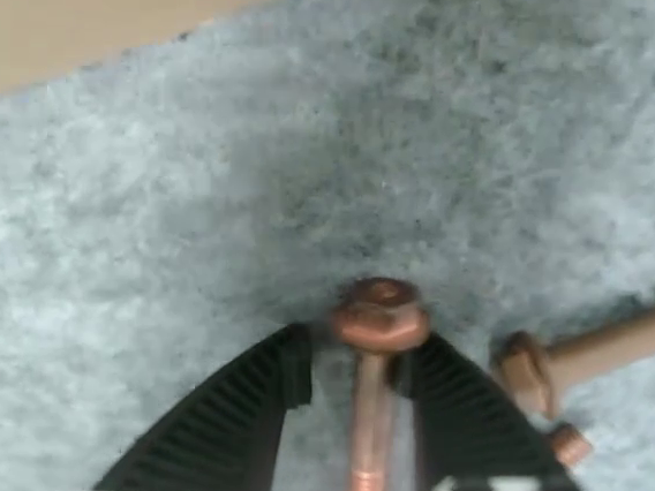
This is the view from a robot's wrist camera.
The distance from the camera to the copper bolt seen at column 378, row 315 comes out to 10 cm.
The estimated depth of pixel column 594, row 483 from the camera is 14 cm.
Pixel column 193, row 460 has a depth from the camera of 9 cm.
